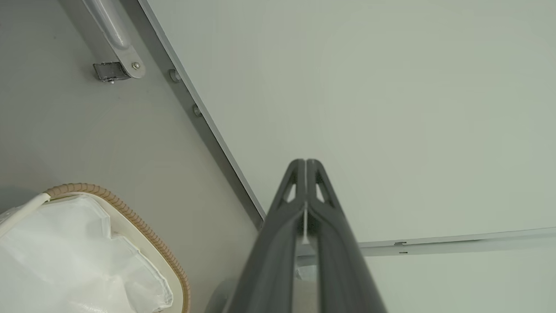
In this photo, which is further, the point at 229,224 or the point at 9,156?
the point at 229,224

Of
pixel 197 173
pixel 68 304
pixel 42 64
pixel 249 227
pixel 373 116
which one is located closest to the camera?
pixel 68 304

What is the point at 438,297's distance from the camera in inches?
35.98

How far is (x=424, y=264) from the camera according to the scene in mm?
837

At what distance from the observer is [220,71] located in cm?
62.5

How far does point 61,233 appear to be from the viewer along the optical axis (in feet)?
1.21

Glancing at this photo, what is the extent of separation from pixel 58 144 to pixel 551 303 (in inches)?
55.10

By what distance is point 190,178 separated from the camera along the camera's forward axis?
2.346ft

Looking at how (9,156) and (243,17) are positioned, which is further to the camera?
(243,17)

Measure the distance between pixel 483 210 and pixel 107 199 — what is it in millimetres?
824

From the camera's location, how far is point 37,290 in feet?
1.15

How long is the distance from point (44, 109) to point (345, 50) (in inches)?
21.08

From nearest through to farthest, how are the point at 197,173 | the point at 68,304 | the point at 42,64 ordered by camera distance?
the point at 68,304
the point at 42,64
the point at 197,173

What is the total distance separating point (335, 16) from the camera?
0.50m

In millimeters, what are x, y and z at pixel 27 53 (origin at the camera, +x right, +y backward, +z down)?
(-399, -436, -165)

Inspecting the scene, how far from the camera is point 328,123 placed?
63.4 cm

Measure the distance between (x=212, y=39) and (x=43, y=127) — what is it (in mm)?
342

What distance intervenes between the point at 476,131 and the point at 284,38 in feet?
1.49

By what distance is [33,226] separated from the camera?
342mm

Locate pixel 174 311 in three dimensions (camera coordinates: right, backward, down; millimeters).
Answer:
(-172, -457, 257)

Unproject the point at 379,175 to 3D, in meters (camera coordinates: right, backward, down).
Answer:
(0.264, -0.684, 0.048)

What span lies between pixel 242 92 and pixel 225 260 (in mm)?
476

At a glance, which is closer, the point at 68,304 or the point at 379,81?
the point at 68,304
